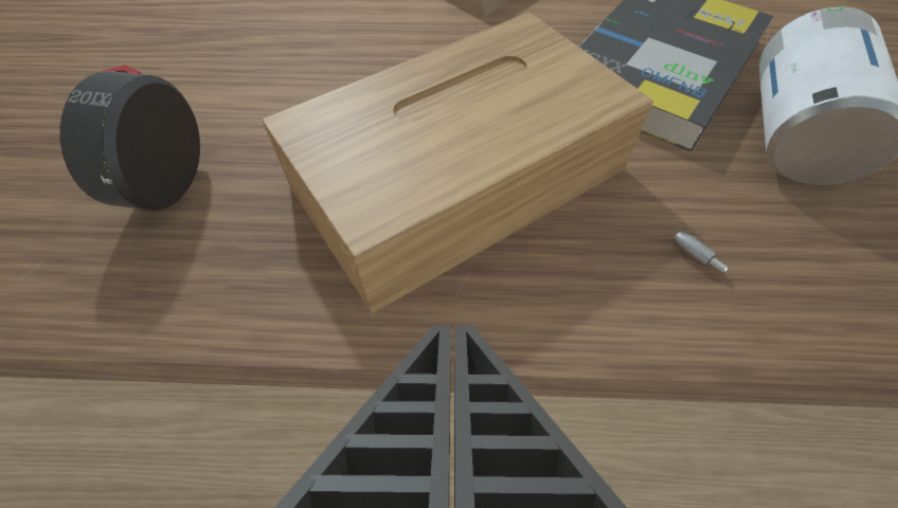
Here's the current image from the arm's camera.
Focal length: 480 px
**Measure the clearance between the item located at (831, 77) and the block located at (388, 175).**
87 mm.

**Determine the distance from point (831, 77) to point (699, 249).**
136 mm.

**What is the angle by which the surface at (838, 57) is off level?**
22 degrees.

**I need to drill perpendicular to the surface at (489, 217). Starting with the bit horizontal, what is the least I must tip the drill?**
0 degrees.

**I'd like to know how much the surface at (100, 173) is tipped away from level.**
70 degrees.

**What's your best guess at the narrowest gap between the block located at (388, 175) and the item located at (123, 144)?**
68 mm.

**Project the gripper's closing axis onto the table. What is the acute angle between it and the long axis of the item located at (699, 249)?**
48 degrees.

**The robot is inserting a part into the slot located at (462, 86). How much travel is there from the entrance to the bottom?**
3 mm.

